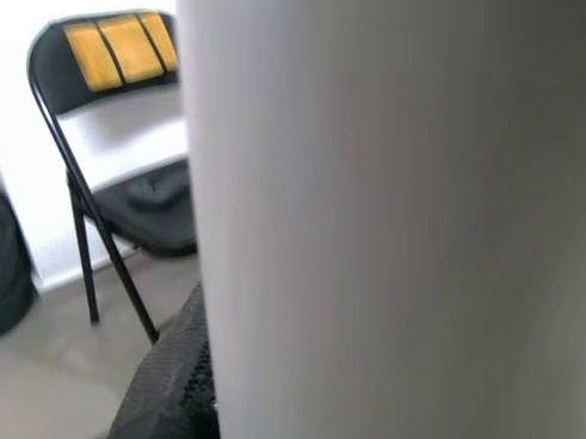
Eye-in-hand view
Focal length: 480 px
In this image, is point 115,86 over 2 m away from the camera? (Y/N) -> N
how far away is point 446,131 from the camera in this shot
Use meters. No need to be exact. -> Somewhere near 0.04 m.
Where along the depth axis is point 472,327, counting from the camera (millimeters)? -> About 51 mm from the camera.
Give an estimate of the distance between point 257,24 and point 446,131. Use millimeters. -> ~20 mm
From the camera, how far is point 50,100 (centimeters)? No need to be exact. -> 90 cm or so.
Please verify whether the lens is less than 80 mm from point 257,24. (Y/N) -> Y
